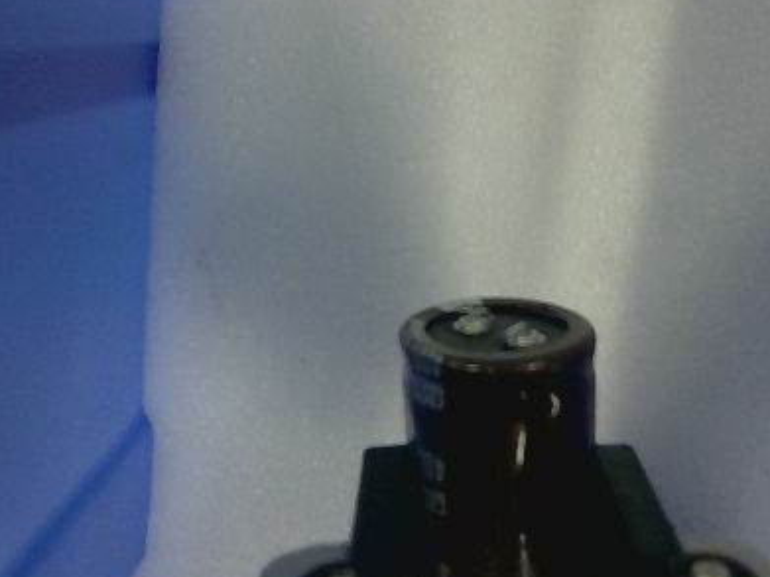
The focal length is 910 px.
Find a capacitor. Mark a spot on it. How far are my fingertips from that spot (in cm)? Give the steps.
Where the fingertips would meet: at (498, 501), depth: about 16.0 cm
Capacitor: at (497, 373), depth: about 13.1 cm
Ahead = object depth - fingertip depth = 13.1 - 16.0 = -2.9 cm
Right of the fingertips: about -0.2 cm
Down from the fingertips: about -2.9 cm
Total distance = sqrt(ahead^2 + right^2 + down^2) = sqrt((-2.9)^2 + (-0.2)^2 + (-2.9)^2) = 4.1 cm
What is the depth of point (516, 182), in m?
0.191
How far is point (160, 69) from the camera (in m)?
0.191
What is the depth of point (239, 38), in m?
0.189
